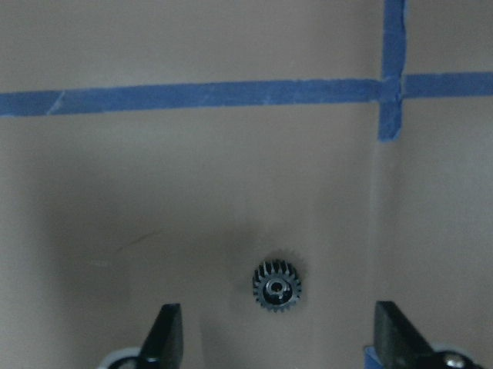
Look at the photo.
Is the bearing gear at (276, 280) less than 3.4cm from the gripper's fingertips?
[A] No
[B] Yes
[B] Yes
